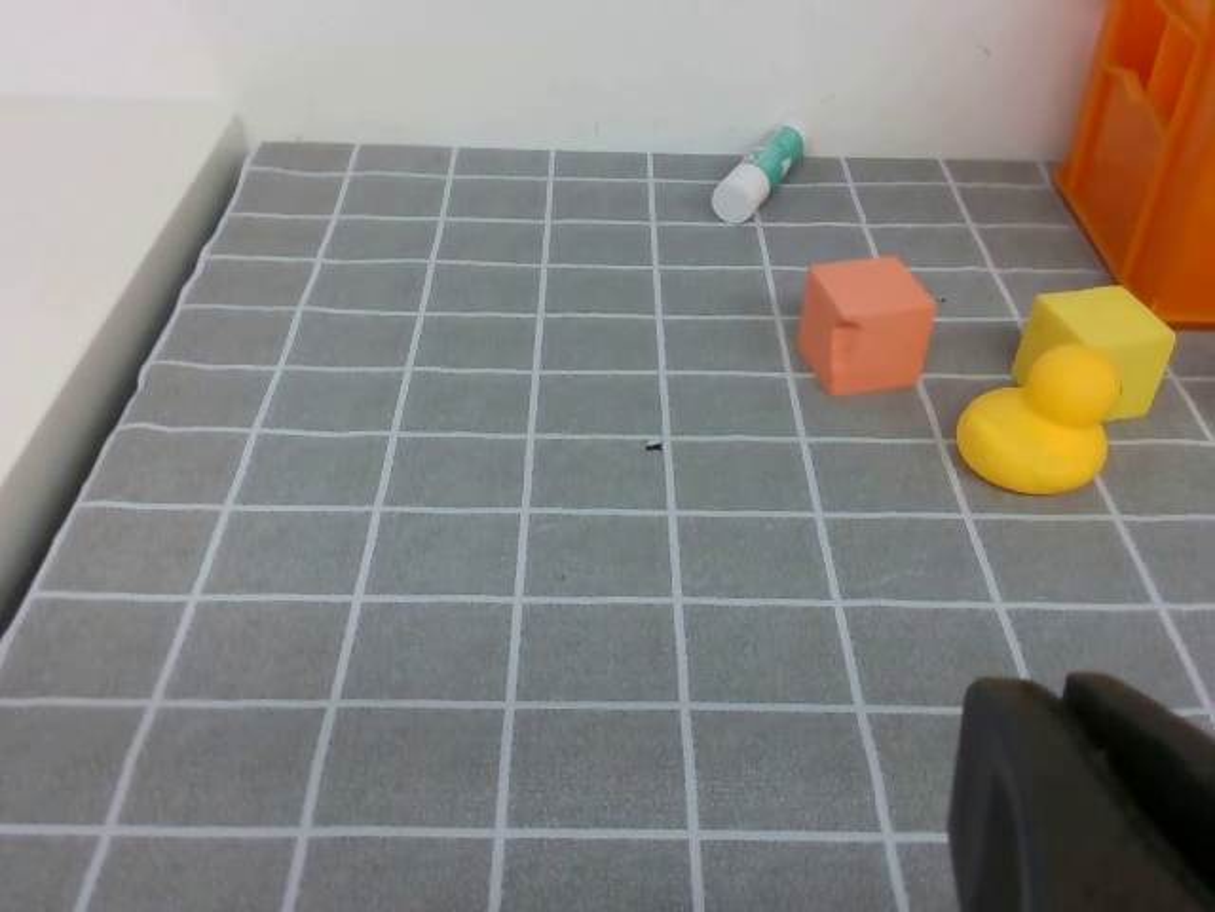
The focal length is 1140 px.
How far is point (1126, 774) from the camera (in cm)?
9.2
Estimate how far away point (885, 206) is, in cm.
54.7
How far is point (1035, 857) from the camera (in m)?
0.08
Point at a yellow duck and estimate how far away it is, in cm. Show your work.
Pixel: (1031, 437)
Edges: (1023, 388), (1086, 483)
Size in pixels = sqrt((1086 - 1023)**2 + (483 - 388)**2) = 114 px
Physical size ~ 3.8 cm
Depth = focal length * physical size / size in pixels = 1140 * 3.8 / 114 = 38.0 cm
